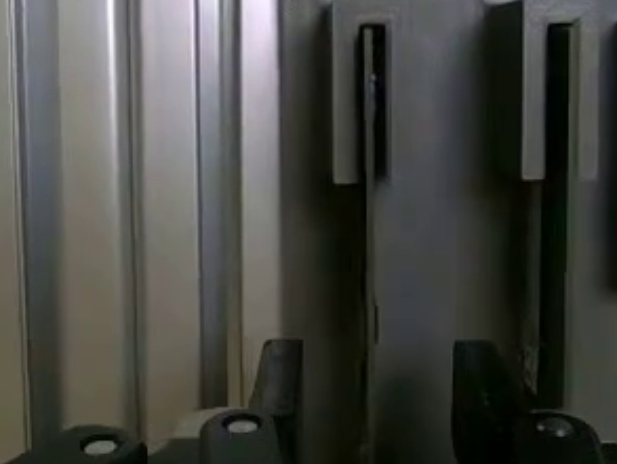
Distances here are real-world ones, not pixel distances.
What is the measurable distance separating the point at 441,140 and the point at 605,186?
0.038m

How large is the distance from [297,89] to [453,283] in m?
0.055

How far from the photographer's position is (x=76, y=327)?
0.191m

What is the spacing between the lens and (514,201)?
182 mm

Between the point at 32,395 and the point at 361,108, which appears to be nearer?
the point at 361,108

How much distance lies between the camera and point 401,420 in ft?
0.624

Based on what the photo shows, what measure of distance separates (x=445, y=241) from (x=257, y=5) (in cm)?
6.6

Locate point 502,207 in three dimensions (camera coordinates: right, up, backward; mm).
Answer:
(43, 6, -183)

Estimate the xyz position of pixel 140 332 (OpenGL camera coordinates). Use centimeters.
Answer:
(-3.8, -2.2, -19.2)

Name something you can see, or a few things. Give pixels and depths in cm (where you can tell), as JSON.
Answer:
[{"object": "ram", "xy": [373, 262]}, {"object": "grey holder", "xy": [464, 55], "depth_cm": 17.7}]

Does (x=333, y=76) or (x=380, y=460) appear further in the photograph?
(x=380, y=460)

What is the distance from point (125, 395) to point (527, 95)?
0.365 feet

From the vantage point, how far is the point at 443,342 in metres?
0.187

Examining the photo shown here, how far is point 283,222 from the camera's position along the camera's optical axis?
18.6cm

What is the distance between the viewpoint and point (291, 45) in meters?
0.177

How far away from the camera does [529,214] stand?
17.3 cm

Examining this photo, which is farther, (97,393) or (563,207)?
(97,393)

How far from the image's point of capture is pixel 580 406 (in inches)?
7.55
